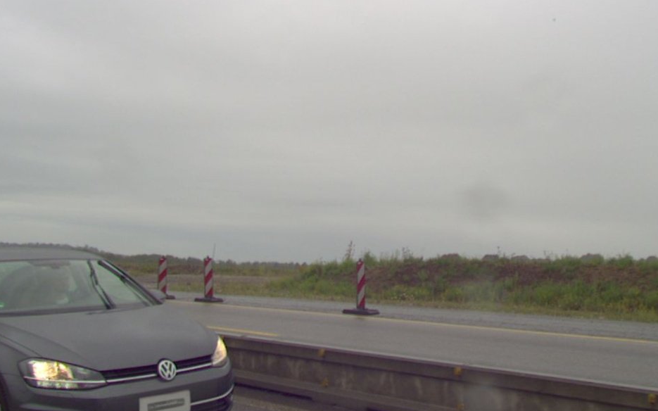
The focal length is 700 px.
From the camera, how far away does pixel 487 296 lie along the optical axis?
2251 centimetres

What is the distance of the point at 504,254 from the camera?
2477cm

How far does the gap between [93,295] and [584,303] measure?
16900 mm

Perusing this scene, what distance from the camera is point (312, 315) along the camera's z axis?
1619 cm

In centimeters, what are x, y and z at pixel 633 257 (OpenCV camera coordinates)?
(964, 160, 2190)

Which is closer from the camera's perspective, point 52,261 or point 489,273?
point 52,261

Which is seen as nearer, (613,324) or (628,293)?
(613,324)

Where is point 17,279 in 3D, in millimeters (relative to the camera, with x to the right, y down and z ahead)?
(-3092, 714, 7049)

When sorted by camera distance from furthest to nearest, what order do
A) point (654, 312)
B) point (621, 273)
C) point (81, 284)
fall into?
1. point (621, 273)
2. point (654, 312)
3. point (81, 284)

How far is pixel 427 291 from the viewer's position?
78.2 feet

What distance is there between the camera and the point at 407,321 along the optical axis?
14.6 metres

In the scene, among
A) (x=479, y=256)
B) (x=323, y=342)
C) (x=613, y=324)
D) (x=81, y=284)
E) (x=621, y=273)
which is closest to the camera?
(x=81, y=284)

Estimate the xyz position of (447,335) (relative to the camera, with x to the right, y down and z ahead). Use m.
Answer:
(2.02, 2.15, 11.84)

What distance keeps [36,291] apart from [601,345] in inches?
316

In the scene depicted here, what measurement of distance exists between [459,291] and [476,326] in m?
9.13

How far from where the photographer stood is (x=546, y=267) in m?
22.7

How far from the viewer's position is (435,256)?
26335mm

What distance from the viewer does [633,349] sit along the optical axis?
10.1 metres

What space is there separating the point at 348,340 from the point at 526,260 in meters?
14.8

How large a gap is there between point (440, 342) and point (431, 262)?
50.6ft

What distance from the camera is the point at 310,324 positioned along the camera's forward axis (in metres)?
13.7

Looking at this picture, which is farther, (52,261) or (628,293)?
(628,293)

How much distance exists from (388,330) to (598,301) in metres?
9.81
